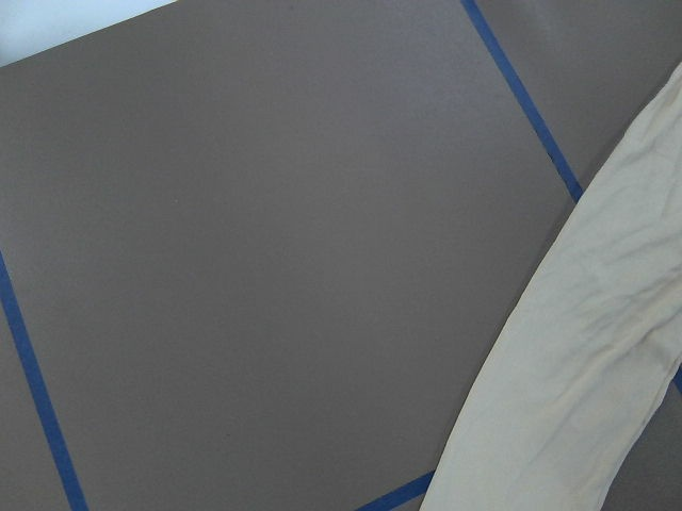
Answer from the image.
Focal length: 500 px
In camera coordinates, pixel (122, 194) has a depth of 14 in.
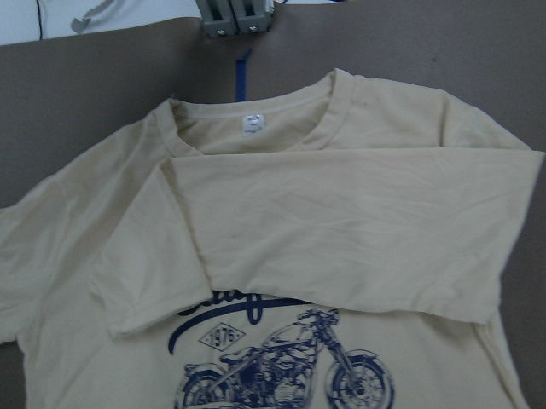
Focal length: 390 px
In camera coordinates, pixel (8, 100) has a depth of 17 in.
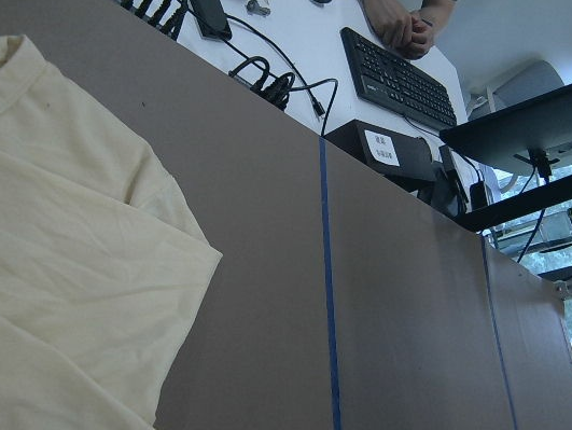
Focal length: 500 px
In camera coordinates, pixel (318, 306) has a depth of 18 in.
